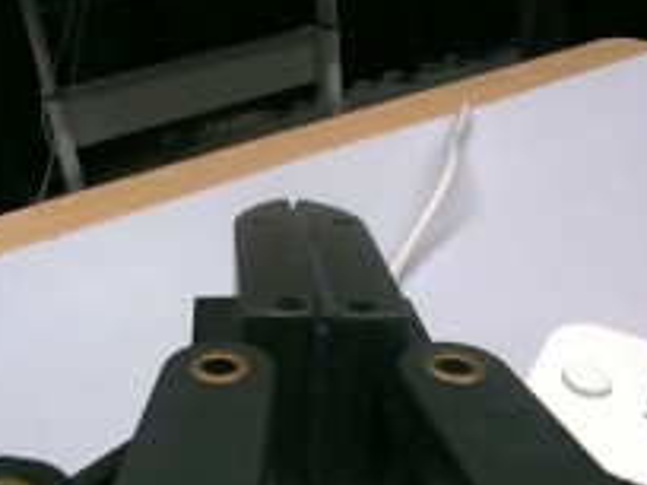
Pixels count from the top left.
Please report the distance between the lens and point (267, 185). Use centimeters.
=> approximately 46.1 centimeters
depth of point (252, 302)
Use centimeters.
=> approximately 8.7 centimeters
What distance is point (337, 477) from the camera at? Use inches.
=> approximately 3.5 inches
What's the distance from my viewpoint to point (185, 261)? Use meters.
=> approximately 0.381 meters
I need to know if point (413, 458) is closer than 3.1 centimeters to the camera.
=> no
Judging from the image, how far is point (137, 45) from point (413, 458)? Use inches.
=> approximately 90.9 inches
